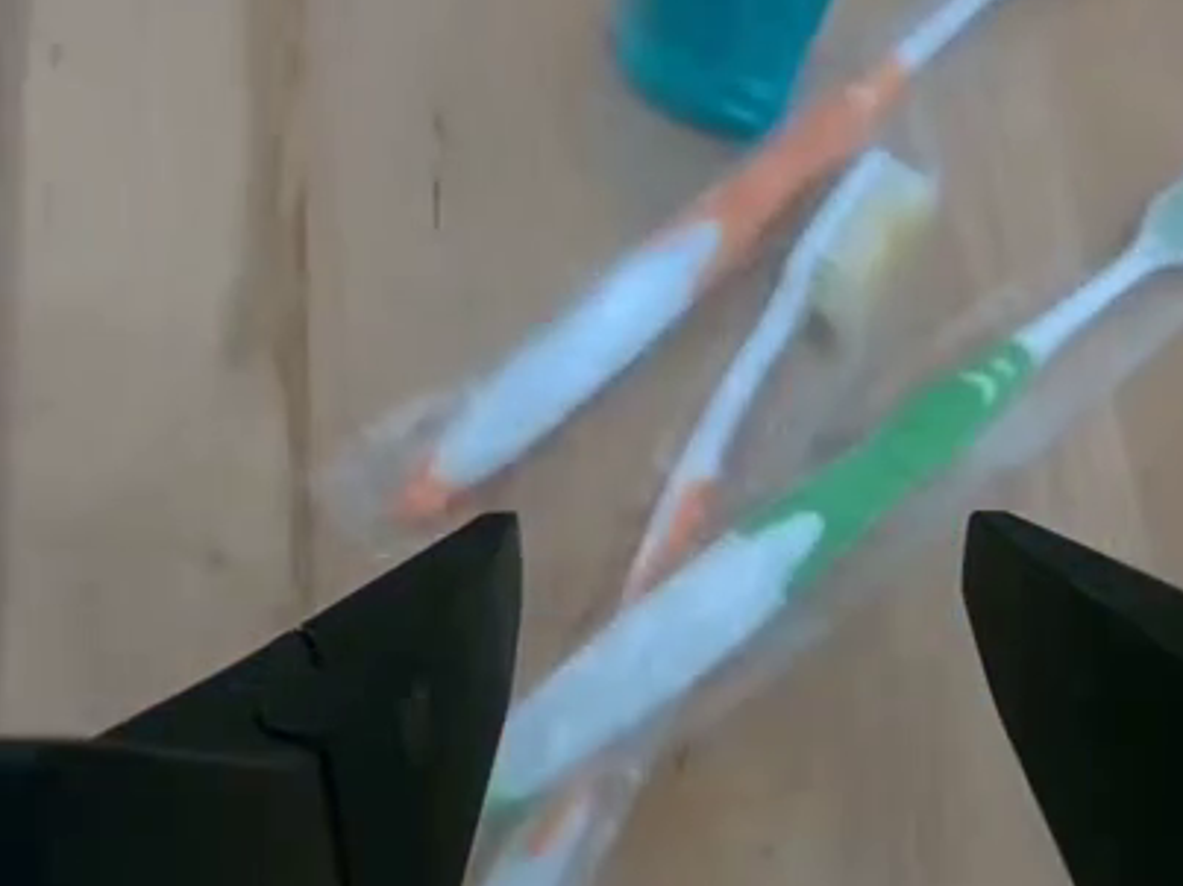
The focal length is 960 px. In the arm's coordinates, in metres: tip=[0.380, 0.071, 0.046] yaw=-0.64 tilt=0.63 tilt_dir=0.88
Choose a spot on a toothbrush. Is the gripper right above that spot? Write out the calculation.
Toothbrush: at (688, 626)
Spot straight below the gripper: (715, 568)
Gap right in the picture ≈ -0.004 m
Gap up in the picture ≈ -0.008 m
Picture right, in the arm's axes = (cos(yaw), sin(yaw)) = (cos(-0.64), sin(-0.64)) = (0.802, -0.597)
Picture up, in the arm's axes = (-sin(yaw), cos(yaw)) = (0.597, 0.802)
Move = gap right × picture right + gap up × picture up = -0.004 × (0.802, -0.597) + (-0.008) × (0.597, 0.802) = (-0.008, -0.004) m
Target = tip + move = (0.380, 0.071) + (-0.008, -0.004) = (0.372, 0.067) m
Distance to move = √((-0.008)² + (-0.004)²) = 0.009 m
Lined up (within 0.02 m)? 0.009 < 0.02, so yes
